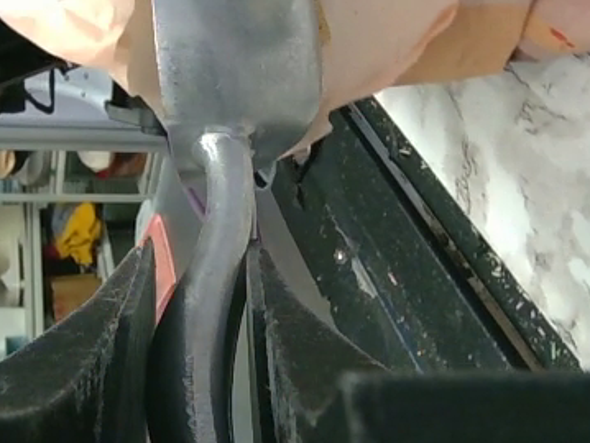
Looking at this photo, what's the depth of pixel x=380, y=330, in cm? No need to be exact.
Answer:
45 cm.
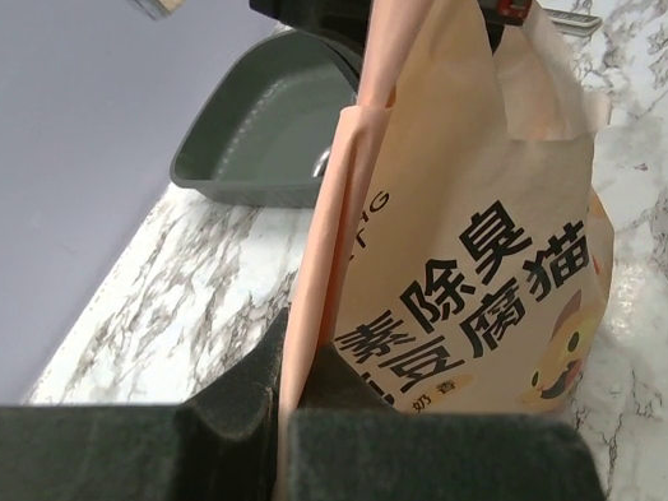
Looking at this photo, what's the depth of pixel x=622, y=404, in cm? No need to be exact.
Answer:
29 cm.
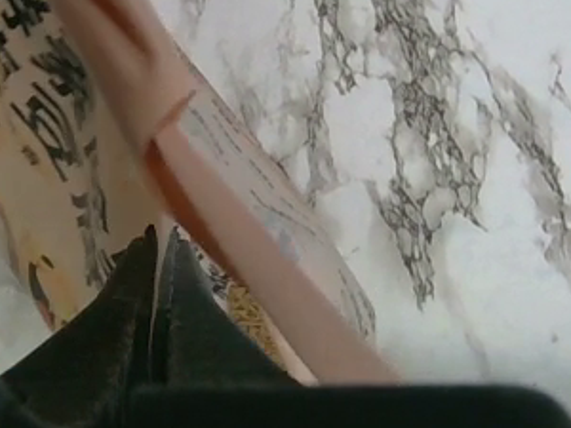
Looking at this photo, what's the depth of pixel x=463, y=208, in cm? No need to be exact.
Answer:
43 cm.
